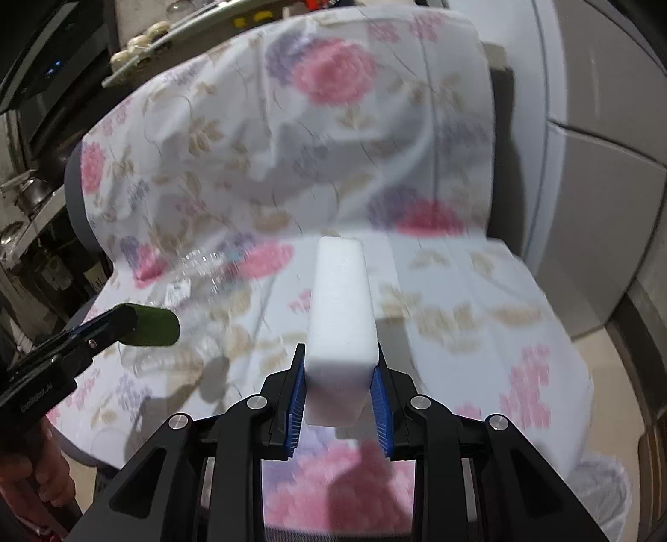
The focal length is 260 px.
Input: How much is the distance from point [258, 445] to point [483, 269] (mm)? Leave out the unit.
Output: 281
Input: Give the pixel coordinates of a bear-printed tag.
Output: bear-printed tag not visible
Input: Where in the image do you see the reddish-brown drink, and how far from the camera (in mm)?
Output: reddish-brown drink not found
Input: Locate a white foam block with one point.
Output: [340, 311]
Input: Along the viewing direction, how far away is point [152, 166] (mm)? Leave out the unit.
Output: 322
